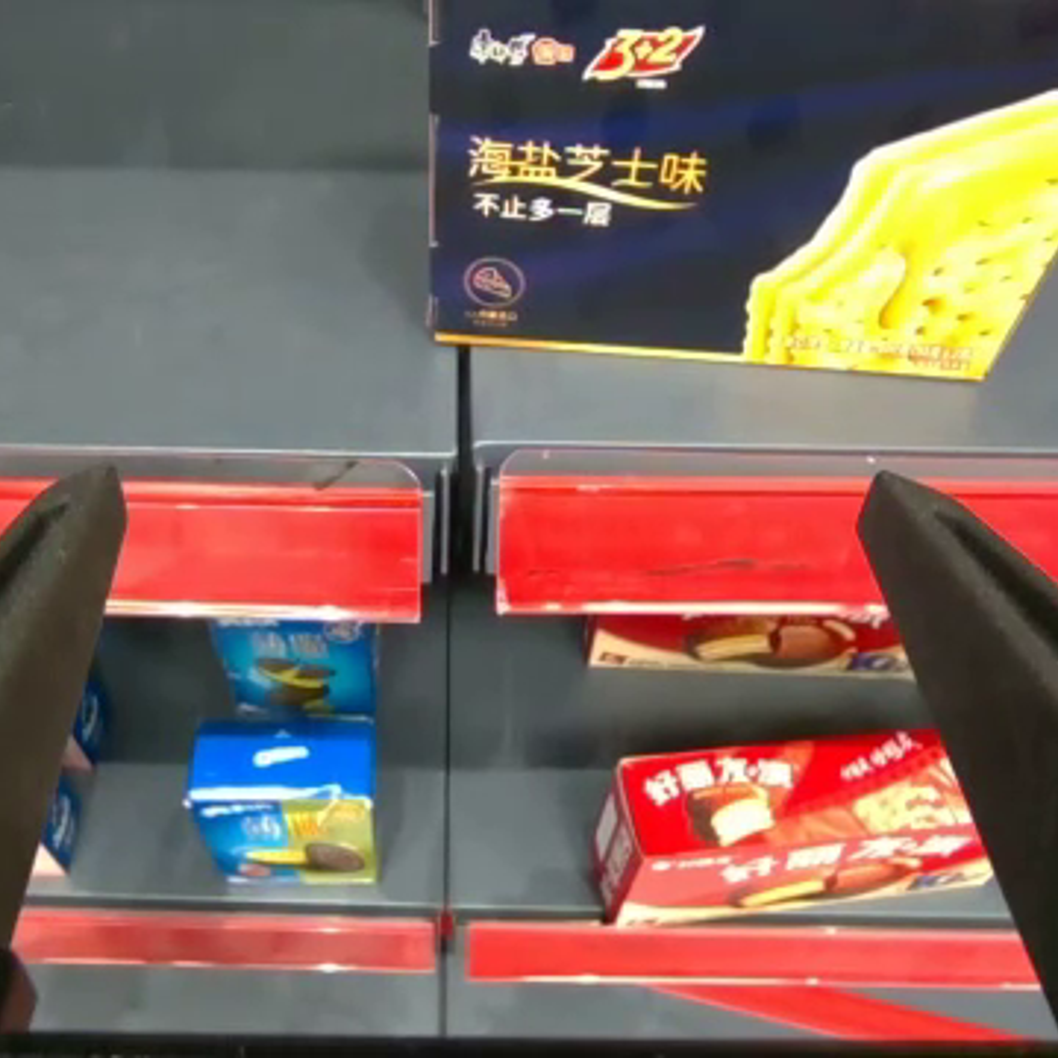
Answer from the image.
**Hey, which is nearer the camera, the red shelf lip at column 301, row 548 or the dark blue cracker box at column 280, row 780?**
The red shelf lip.

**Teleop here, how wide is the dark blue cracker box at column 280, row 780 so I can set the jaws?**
Approx. 9.6 centimeters.

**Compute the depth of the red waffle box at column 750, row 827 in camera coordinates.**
Approx. 50.4 centimeters.

